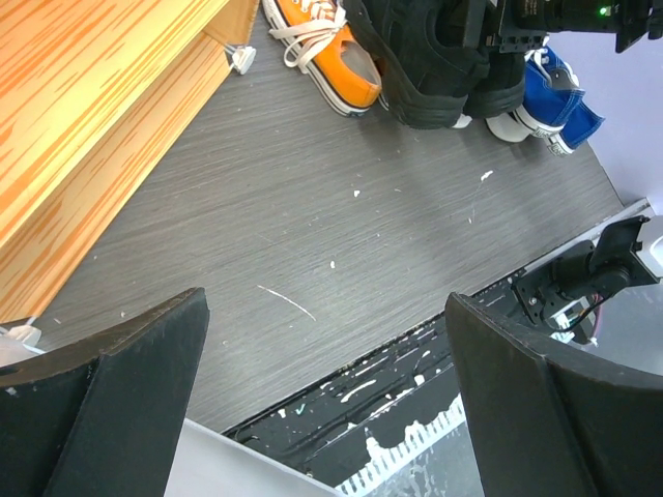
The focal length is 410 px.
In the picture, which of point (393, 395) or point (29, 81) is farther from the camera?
point (393, 395)

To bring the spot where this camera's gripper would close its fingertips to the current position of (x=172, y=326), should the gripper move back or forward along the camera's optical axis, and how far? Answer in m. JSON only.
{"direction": "back", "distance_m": 0.035}

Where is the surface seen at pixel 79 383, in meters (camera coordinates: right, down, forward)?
(-0.046, 0.024, 0.072)

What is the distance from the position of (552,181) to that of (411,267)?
1.120 feet

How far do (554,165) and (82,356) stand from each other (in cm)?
78.5

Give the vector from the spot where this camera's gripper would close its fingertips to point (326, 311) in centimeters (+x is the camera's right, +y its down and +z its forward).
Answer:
(-0.4, 5.6, 33.7)

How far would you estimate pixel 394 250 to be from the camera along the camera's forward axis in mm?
542

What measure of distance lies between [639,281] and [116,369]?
0.603 metres

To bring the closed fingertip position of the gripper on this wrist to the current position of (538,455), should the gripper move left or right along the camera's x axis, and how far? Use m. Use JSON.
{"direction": "right", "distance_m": 0.045}

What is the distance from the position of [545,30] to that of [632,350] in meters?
0.540

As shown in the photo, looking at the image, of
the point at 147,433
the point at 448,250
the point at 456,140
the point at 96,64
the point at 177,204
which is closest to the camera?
the point at 147,433

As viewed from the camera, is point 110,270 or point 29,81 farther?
point 110,270

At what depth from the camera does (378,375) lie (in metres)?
0.489

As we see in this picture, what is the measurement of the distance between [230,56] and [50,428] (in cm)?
52.7

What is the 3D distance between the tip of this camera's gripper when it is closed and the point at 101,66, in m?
0.283

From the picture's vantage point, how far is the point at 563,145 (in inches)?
24.35

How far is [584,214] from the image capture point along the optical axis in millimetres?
702

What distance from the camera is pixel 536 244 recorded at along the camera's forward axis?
64.0 centimetres

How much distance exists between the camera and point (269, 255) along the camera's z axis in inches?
18.87

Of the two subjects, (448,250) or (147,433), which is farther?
(448,250)

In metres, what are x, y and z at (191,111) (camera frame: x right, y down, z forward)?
(-0.166, -0.163, 0.476)

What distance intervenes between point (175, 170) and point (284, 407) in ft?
0.961

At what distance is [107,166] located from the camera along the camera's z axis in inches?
16.76

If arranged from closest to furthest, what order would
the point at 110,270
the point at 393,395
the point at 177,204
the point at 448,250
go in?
the point at 110,270 → the point at 177,204 → the point at 393,395 → the point at 448,250

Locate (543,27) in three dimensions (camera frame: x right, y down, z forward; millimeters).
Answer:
(204, -215, 387)

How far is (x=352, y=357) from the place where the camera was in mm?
483

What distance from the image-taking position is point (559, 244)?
0.660 metres
